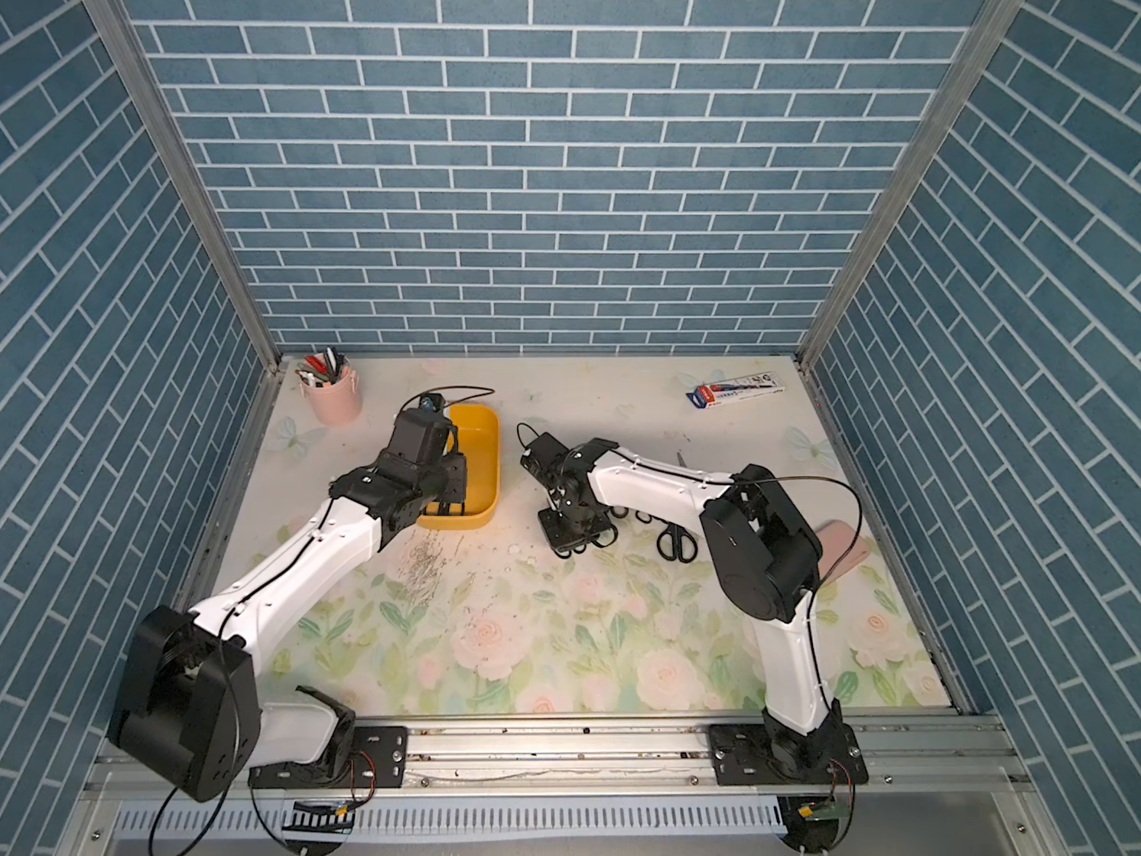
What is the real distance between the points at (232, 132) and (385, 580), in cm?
75.8
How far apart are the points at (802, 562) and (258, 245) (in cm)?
102.3
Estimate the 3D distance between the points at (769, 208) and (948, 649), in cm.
77.6
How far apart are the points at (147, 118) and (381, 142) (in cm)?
34.3
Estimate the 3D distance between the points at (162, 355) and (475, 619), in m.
0.65
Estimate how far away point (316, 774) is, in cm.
68.5
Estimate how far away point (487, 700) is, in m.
0.80
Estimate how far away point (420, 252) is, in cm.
107.0
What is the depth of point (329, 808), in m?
0.73
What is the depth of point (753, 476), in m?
0.57
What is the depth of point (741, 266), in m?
1.09
